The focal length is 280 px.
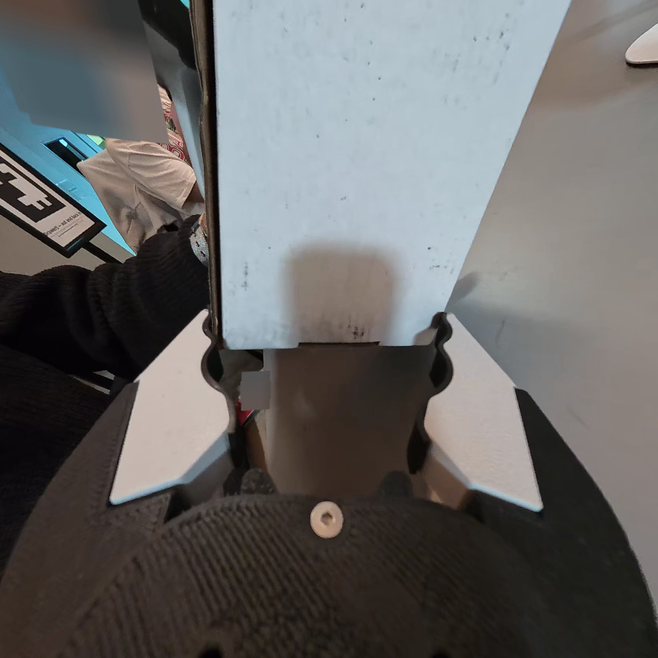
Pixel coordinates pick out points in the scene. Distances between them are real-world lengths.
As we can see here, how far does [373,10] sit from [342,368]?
0.178 m

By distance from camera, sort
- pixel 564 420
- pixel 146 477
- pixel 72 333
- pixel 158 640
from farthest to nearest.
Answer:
1. pixel 72 333
2. pixel 564 420
3. pixel 146 477
4. pixel 158 640

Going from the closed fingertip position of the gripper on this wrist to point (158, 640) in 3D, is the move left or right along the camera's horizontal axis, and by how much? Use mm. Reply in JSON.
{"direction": "left", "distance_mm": 23}

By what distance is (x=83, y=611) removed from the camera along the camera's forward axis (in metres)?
0.042

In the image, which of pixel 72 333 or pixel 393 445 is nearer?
pixel 393 445

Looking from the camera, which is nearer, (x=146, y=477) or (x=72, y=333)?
(x=146, y=477)

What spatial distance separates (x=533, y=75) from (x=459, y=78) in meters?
0.024

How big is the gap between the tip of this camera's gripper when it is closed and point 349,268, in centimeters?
4.7

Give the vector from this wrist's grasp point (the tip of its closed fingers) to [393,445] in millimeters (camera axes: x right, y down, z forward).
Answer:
(36, 80, 3)

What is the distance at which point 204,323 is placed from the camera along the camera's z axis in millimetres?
112

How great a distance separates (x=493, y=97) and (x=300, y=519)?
12.4 cm

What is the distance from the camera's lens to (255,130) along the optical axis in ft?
0.259

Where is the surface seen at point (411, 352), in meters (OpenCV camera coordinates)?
(0.054, 0.016, 0.182)

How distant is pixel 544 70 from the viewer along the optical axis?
27.5 cm

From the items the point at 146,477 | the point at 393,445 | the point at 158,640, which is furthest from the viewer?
the point at 393,445

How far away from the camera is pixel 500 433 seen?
7.0 centimetres

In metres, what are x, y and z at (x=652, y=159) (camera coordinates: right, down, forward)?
(0.188, -0.098, 0.161)

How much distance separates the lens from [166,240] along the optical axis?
30.1 cm

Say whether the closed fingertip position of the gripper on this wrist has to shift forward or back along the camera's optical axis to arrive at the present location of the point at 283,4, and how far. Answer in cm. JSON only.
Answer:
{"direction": "back", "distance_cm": 8.6}

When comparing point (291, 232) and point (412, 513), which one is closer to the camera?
point (412, 513)

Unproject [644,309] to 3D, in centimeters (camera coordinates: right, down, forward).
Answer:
(14.2, -0.9, 12.4)

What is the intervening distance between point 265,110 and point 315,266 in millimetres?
48

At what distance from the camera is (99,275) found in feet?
1.063

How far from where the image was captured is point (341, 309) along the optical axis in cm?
11.6

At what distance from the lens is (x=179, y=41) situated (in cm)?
7.5

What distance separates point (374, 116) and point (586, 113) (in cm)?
24.5

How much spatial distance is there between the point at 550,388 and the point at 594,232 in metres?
0.099
